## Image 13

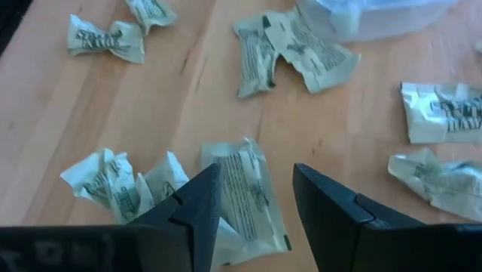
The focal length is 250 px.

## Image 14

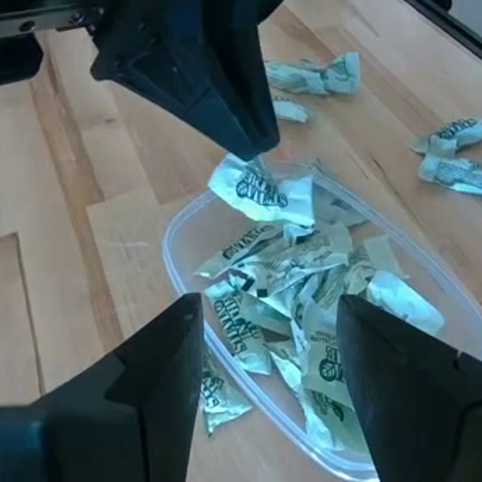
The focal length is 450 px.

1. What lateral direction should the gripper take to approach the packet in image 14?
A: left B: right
B
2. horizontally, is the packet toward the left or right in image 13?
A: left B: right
A
